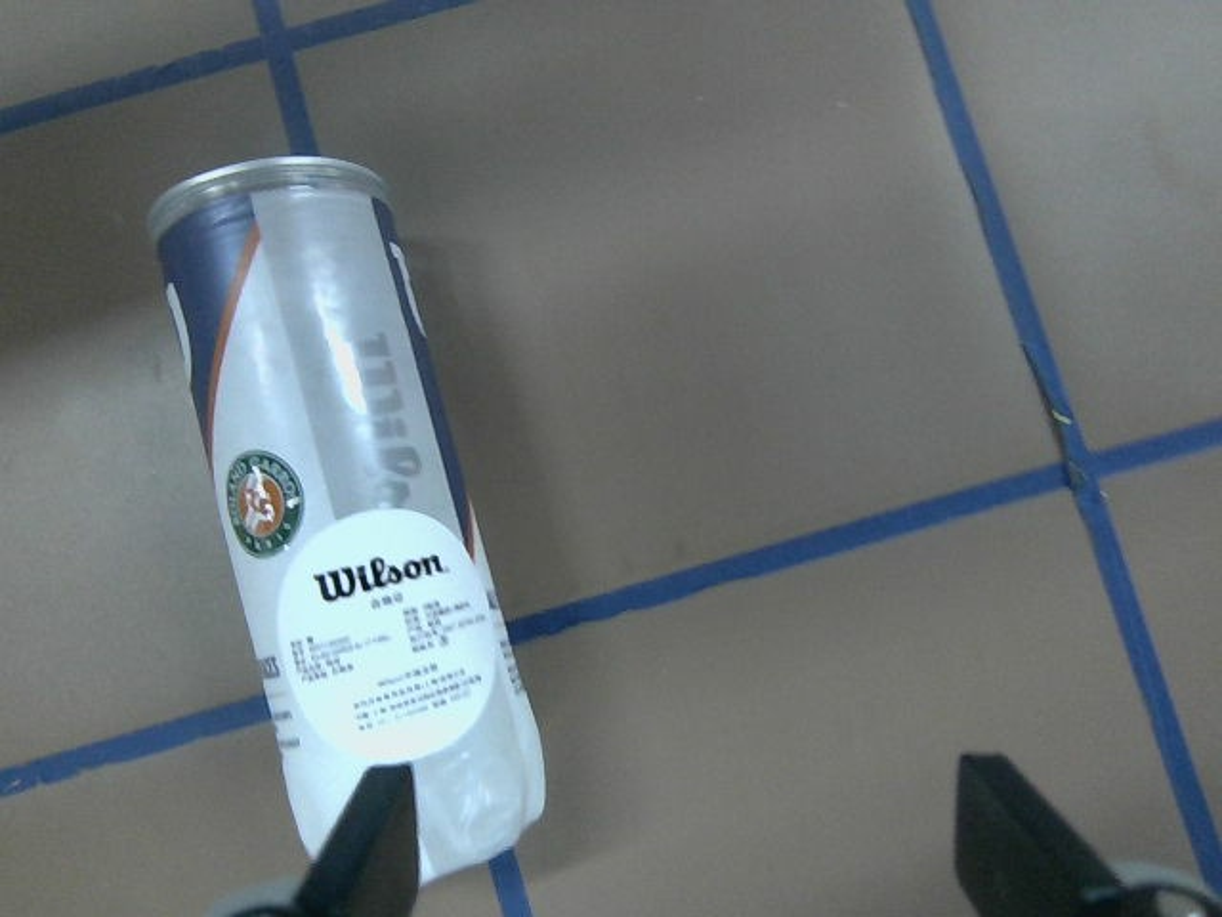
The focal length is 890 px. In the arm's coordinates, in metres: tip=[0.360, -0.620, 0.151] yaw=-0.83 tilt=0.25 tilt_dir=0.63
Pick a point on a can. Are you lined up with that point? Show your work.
Can: pixel (379, 640)
Going straight down, the gripper lands at: (642, 689)
Offset right in the image ≈ -0.075 m
Offset up in the image ≈ 0.022 m
Image right, in the arm's axes = (cos(yaw), sin(yaw)) = (cos(-0.83), sin(-0.83)) = (0.675, -0.738)
Image up, in the arm's axes = (-sin(yaw), cos(yaw)) = (0.738, 0.675)
Move = offset right × image right + offset up × image up = -0.075 × (0.675, -0.738) + 0.022 × (0.738, 0.675) = (-0.034, 0.070) m
Goal = tip + move = (0.360, -0.620) + (-0.034, 0.070) = (0.326, -0.550) m
Length of the move = √((-0.034)² + 0.070²) = 0.078 m
Lined up (within 0.02 m)? 0.078 ≥ 0.02, so no
